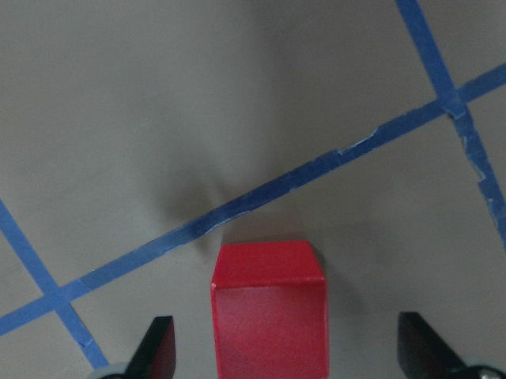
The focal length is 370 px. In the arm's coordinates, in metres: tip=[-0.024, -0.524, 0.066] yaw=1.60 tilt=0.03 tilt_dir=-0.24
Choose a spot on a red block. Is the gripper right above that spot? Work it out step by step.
Red block: pixel (269, 284)
Where the gripper would land: (283, 322)
Error right in the image ≈ -0.006 m
Error up in the image ≈ 0.019 m
Image right, in the arm's axes = (cos(yaw), sin(yaw)) = (cos(1.60), sin(1.60)) = (-0.029, 1.000)
Image up, in the arm's axes = (-sin(yaw), cos(yaw)) = (-1.000, -0.029)
Move = error right × image right + error up × image up = -0.006 × (-0.029, 1.000) + 0.019 × (-1.000, -0.029) = (-0.019, -0.007) m
New position = tip + move = (-0.024, -0.524) + (-0.019, -0.007) = (-0.043, -0.531) m
Distance to move = √((-0.019)² + (-0.007)²) = 0.02025 m
Lined up (within 0.02 m)? 0.02025 ≥ 0.02, so no
